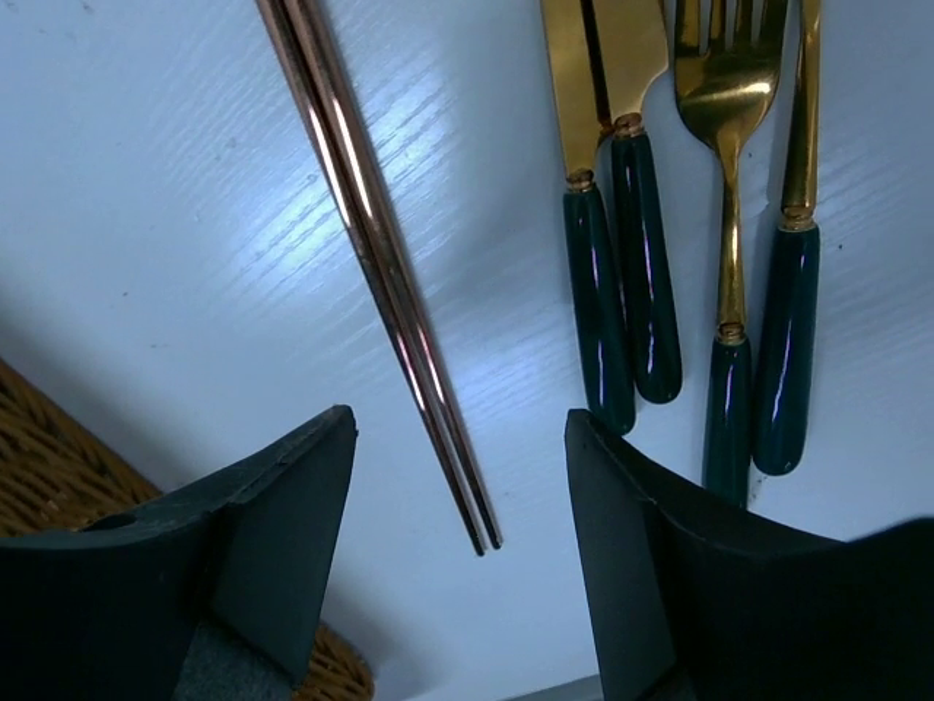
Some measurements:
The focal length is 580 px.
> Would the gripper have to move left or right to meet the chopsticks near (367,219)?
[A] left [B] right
[A] left
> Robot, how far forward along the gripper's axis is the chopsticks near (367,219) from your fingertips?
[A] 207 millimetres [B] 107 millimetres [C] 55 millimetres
[C] 55 millimetres
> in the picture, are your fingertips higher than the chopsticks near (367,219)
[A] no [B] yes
[A] no
